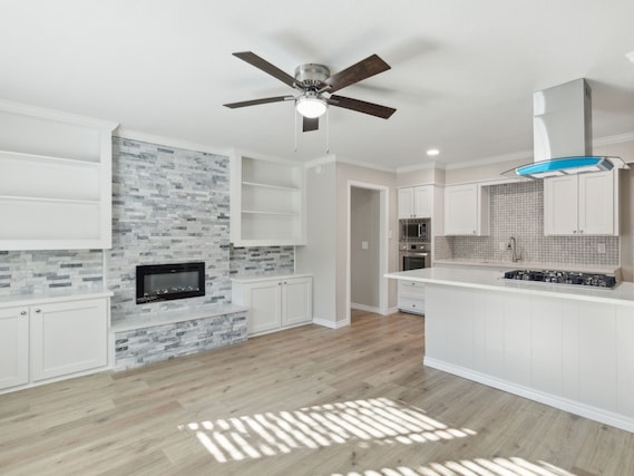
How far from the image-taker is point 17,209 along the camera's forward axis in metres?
3.43

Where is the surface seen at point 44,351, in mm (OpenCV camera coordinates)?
(-2432, 1014, 3237)

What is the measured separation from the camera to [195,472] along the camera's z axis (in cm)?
204

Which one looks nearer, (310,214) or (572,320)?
(572,320)

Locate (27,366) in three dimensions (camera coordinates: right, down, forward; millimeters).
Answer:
(-2512, 1113, 3156)

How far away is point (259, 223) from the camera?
5.24 metres

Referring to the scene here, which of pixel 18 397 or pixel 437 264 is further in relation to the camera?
pixel 437 264

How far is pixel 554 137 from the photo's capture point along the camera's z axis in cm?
264

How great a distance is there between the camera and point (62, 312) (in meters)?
3.32

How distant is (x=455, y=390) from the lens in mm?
3000

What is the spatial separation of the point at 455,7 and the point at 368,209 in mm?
4378

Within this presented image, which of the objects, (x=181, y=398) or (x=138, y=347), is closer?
(x=181, y=398)

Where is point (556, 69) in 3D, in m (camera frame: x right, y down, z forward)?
(1.68, -1.18, 2.40)

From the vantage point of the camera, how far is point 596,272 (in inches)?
154

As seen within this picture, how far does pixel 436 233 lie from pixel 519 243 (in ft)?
3.95

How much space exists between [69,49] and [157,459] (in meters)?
2.60

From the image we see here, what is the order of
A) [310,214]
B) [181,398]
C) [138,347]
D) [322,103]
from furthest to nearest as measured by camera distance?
[310,214]
[138,347]
[181,398]
[322,103]

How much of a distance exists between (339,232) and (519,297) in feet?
8.60

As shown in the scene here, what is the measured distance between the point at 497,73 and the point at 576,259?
3.38 meters

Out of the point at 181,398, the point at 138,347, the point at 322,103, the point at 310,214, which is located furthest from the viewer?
the point at 310,214

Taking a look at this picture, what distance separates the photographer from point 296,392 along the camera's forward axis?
3.03 meters

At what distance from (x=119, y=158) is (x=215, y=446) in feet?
10.3

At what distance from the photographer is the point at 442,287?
136 inches
